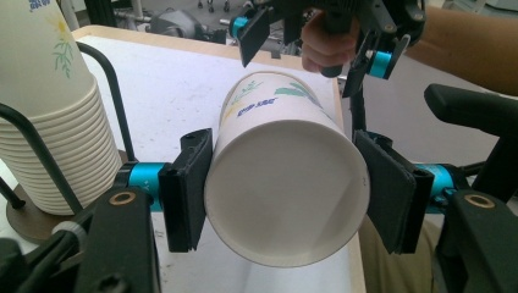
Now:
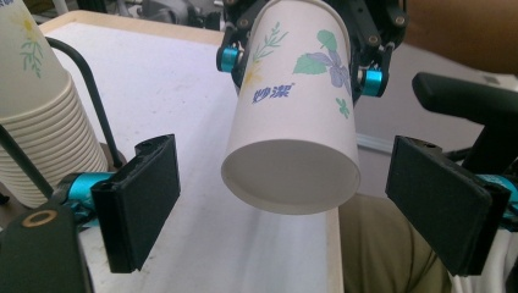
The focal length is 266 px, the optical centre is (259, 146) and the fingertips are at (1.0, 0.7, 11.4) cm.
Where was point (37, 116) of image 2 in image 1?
[63, 116]
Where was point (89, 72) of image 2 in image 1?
[114, 75]
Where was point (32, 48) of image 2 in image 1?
[64, 48]
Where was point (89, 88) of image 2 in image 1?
[113, 91]
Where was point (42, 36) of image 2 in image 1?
[72, 38]
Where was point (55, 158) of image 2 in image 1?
[76, 160]
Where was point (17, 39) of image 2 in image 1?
[51, 39]
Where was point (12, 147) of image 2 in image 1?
[39, 146]
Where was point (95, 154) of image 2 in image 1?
[113, 160]
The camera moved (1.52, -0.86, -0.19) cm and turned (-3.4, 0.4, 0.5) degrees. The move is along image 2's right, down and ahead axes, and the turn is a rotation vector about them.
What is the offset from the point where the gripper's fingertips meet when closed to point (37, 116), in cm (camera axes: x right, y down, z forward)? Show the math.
Match in image 1: (63, 116)
Lens distortion: small
Corrected for the turn = (63, 116) rotated by (3.4, -0.4, -0.5) degrees = (58, 101)
Parallax in x = 58 - 37 = 21 px
Pixels from centre = 58 - 259 = -201 px
Depth = (focal length * move right - pixels from centre * move ahead) / parallax = (266 * 1.52 - (-201) * (-0.19)) / 21 = (404.32 - 38.19) / 21 = 366.13 / 21 = 17.4 cm
Right of the camera ~ -14.7 cm
Down from the camera ~ -2.0 cm
Offset = (right, down, depth) - fingertips = (-14.7, -2.0, 17.4) - (1.0, 0.7, 11.4) = (-15.7, -2.7, 6.0) cm
Would the fingertips close on that exact spot? no
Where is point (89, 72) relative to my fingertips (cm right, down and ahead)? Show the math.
Match in image 1: (114, 75)
Lens distortion: small
Corrected for the turn = (114, 75) rotated by (3.4, -0.4, -0.5) degrees = (108, 59)
Parallax in x = 108 - 89 = 19 px
Pixels from centre = 108 - 259 = -151 px
Depth = (focal length * move right - pixels from centre * move ahead) / parallax = (266 * 1.52 - (-151) * (-0.19)) / 19 = (404.32 - 28.69) / 19 = 375.63 / 19 = 19.8 cm
Right of the camera = (x - centre x) * depth / focal length = (89 - 259) * 19.8 / 266 = -12.7 cm
Down from the camera = (y - centre y) * depth / focal length = (72 - 146) * 19.8 / 266 = -5.5 cm
Offset = (right, down, depth) - fingertips = (-12.7, -5.5, 19.8) - (1.0, 0.7, 11.4) = (-13.7, -6.2, 8.4) cm
Would the fingertips close on that exact spot? no
